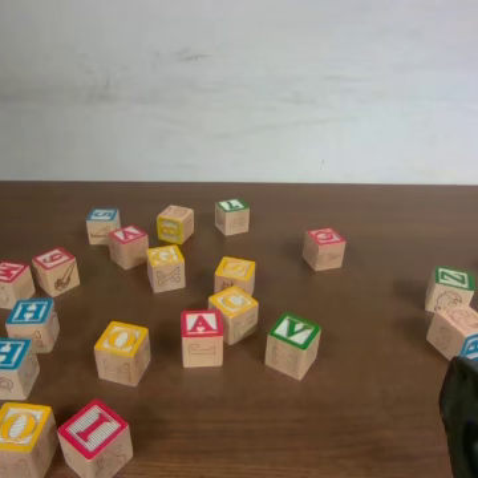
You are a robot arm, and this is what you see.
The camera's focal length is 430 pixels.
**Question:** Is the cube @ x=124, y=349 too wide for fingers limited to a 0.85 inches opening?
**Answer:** yes

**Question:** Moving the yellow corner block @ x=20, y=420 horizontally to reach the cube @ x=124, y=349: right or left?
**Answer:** right

